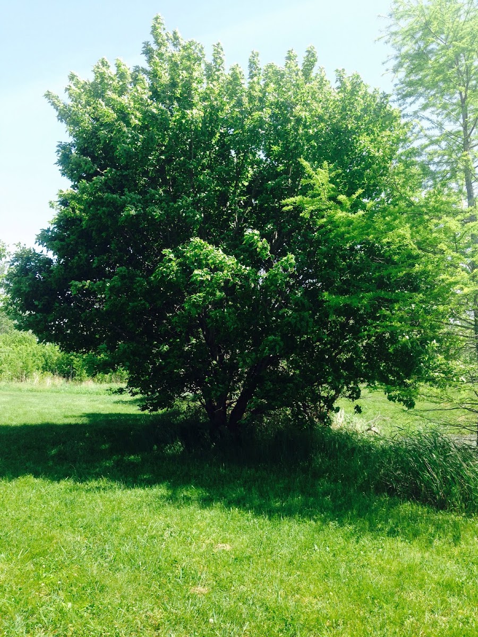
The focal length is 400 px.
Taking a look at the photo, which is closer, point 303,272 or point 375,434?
point 303,272

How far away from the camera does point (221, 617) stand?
3.62 metres

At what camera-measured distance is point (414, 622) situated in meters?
3.61

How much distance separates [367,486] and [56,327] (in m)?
7.75

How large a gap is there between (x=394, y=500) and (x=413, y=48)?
1047 centimetres

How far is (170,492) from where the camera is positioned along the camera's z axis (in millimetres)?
6824

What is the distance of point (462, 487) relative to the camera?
250 inches

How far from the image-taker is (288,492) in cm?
691

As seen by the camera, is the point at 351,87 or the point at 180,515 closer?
the point at 180,515

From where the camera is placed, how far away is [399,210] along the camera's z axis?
21.4 feet

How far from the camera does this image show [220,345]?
32.0ft

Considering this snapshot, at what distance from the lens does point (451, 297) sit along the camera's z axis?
6562 mm

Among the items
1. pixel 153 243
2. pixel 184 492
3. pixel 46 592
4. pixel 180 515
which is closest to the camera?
pixel 46 592

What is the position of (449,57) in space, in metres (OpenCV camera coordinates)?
(4.49, -5.58, 8.61)

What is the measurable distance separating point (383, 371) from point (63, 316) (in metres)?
7.43

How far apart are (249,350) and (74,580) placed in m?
5.51

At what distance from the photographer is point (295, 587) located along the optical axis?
4.09 m

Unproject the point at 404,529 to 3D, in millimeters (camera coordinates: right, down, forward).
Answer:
(2241, 2860, 5453)

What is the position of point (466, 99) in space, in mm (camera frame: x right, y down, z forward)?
(5138, -4958, 9109)

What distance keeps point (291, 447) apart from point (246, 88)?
8.46 meters

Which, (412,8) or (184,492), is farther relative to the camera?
(412,8)

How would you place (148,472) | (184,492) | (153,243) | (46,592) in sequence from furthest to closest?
(153,243) > (148,472) > (184,492) > (46,592)

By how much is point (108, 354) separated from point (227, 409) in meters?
4.08
